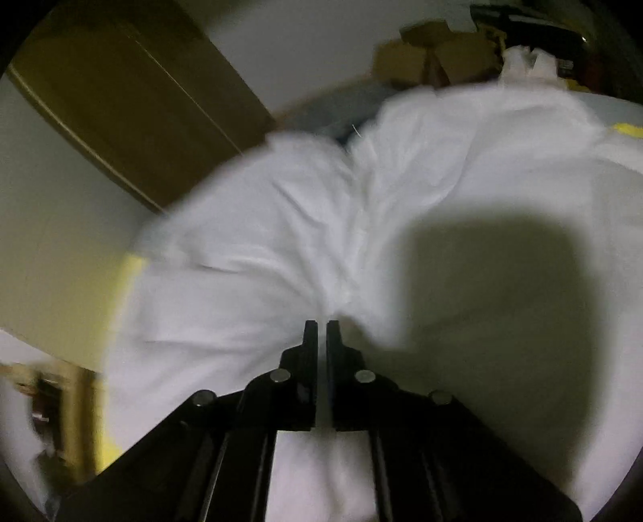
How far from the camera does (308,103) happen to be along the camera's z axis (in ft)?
4.565

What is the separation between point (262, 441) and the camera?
5.0 cm

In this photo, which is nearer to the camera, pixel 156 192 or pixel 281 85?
pixel 156 192

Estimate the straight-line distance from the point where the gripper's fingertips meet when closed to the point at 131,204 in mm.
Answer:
820

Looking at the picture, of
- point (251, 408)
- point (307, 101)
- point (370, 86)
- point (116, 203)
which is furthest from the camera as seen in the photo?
point (307, 101)

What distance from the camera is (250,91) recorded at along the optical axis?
132.6 cm

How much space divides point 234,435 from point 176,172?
1013 millimetres

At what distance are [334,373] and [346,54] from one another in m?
1.640

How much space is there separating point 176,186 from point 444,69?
114.0cm

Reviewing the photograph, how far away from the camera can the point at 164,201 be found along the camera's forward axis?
2.451ft

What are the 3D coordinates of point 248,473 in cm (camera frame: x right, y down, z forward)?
(-1.6, 4.7, 4.0)

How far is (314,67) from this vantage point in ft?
3.873

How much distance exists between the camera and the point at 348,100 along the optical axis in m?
1.172

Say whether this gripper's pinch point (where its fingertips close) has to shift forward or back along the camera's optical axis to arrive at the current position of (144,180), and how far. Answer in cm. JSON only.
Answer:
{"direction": "forward", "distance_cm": 53.6}

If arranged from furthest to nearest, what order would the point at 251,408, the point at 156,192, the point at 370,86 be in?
1. the point at 370,86
2. the point at 156,192
3. the point at 251,408

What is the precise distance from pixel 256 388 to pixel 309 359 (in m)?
0.025

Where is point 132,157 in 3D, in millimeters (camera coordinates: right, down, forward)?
(-646, -377, 614)

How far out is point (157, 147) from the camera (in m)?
0.715

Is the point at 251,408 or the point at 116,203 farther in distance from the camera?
the point at 116,203

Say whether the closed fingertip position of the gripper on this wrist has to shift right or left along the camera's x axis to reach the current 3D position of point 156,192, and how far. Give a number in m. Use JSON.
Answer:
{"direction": "left", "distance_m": 0.582}

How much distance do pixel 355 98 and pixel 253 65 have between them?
72.3cm

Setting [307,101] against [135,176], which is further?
[307,101]

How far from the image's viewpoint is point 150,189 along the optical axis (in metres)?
0.689

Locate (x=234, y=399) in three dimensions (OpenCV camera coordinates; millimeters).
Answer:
(-28, 43, 69)

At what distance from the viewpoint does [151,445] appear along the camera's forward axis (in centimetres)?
4.2

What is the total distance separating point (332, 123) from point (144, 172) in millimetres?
910

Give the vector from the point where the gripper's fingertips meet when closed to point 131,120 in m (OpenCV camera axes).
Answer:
(-0.688, -0.570, 0.457)
